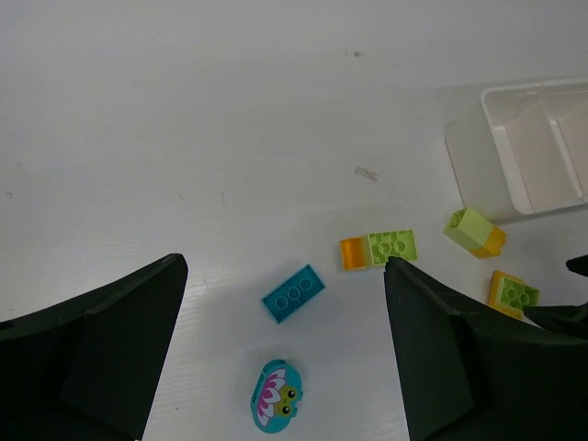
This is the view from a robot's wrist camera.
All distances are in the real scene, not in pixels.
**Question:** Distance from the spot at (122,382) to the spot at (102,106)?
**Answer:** roughly 38.8 centimeters

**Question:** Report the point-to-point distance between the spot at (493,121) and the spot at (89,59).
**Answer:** 50.3 centimeters or so.

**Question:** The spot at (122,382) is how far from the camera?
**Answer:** 9.9 centimeters or so.

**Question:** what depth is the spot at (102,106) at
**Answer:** It's roughly 40.1 centimeters from the lens.

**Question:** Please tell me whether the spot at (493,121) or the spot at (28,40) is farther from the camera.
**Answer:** That would be the spot at (493,121).

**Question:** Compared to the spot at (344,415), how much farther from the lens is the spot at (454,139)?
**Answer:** 7.2 centimeters more distance.

